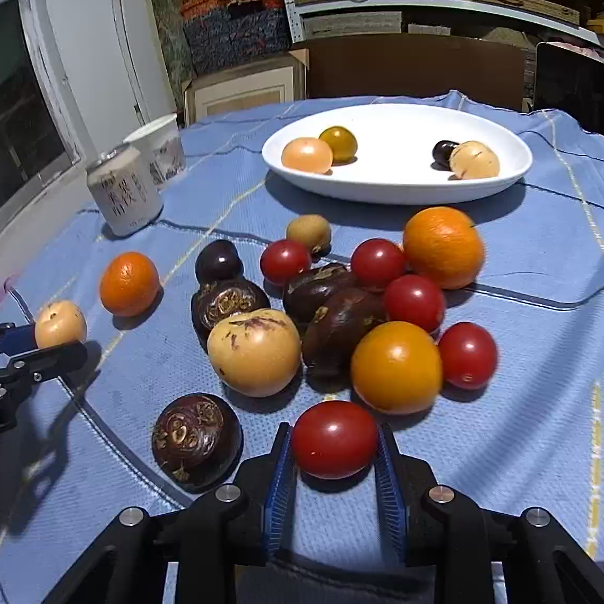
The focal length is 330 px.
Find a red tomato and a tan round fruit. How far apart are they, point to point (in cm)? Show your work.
Red tomato: at (335, 437), depth ≈ 10.8 cm
Tan round fruit: at (252, 348), depth ≈ 12.5 cm
Offset across the image ≈ 4.4 cm
Depth offset = 12.5 - 10.8 = 1.7 cm
Total distance = sqrt(offset across the image^2 + depth offset^2) = sqrt(4.4^2 + 1.7^2) = 4.7 cm
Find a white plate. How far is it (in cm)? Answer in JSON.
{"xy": [391, 169], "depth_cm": 26.3}
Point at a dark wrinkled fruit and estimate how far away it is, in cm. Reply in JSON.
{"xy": [196, 437], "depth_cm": 12.1}
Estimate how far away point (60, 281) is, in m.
0.256
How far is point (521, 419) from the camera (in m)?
0.125
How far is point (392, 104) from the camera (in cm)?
32.5
